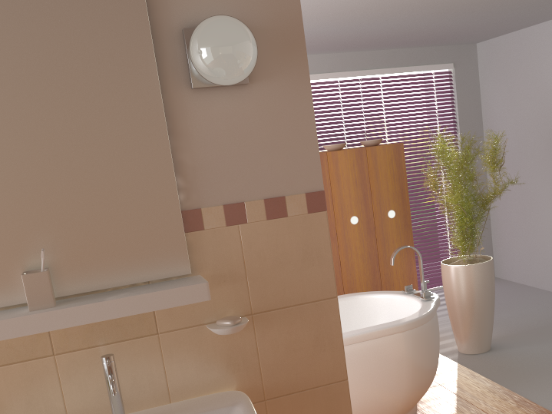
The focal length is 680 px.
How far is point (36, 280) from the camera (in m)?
1.656
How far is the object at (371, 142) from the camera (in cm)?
472.6
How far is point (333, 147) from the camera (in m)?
4.606
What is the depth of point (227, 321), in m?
1.907
